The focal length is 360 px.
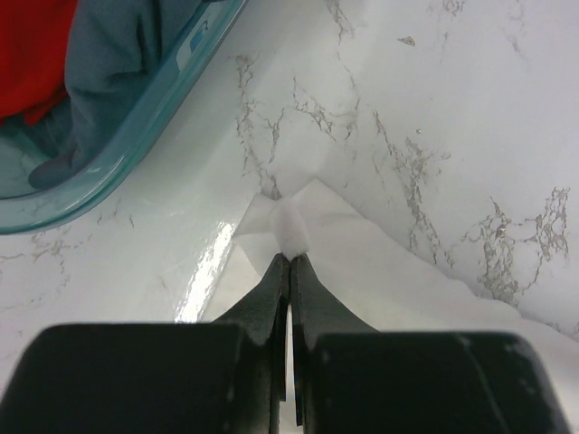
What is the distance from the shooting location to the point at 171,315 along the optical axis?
238mm

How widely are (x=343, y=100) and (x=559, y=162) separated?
15.8 cm

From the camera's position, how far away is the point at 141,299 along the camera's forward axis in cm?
23.7

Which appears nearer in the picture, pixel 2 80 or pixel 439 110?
pixel 2 80

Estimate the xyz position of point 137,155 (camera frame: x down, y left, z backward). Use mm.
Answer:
(-29, 72, -163)

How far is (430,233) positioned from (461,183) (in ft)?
0.14

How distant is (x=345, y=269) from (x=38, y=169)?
0.609ft

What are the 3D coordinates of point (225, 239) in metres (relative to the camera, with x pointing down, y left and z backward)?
(0.014, 0.046, -0.238)

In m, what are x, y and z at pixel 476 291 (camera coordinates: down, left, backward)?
(0.051, -0.126, -0.245)

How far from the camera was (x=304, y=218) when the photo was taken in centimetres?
23.4

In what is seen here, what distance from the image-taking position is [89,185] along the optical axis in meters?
0.15

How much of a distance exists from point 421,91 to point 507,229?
0.11 meters

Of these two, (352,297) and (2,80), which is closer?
(2,80)

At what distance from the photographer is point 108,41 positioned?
0.15m

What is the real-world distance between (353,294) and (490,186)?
12.2 centimetres

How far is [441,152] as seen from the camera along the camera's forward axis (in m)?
0.24

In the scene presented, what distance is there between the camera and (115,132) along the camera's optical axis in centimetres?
16.1

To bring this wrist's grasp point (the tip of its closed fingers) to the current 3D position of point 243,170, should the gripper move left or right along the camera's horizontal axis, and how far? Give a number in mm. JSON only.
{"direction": "left", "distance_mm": 32}

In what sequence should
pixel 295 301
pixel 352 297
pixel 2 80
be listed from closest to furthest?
pixel 295 301, pixel 2 80, pixel 352 297

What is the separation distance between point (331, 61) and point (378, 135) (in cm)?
5.9

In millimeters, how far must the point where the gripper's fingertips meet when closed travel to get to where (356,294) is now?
99

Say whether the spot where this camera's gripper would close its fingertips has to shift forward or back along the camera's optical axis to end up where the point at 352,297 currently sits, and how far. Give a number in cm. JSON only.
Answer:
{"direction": "forward", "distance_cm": 8.3}

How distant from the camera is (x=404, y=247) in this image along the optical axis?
242 millimetres

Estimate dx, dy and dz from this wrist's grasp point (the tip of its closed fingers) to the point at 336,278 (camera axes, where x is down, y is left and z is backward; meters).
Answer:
(0.021, -0.029, -0.083)

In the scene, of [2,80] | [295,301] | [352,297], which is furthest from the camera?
[352,297]

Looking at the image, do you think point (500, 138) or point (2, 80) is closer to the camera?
point (2, 80)

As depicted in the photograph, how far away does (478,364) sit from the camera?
31 mm
